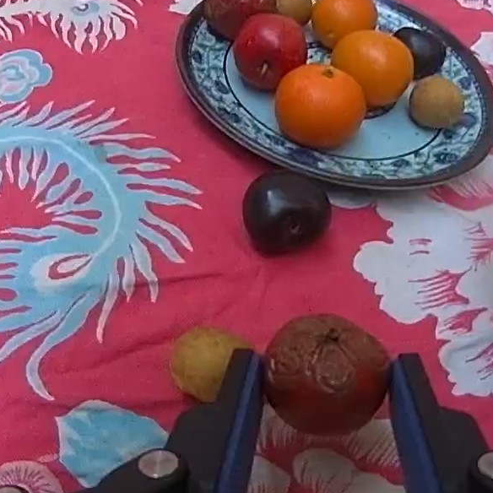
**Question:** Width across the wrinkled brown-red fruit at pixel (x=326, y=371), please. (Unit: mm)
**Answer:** Something like 27 millimetres.

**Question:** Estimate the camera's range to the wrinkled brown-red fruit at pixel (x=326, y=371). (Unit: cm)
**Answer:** 10.9 centimetres, roughly.

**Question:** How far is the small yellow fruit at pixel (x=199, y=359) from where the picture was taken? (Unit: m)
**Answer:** Approximately 0.128 metres.

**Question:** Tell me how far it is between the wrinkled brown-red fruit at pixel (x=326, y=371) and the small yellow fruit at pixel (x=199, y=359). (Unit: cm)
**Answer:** 3.8 centimetres

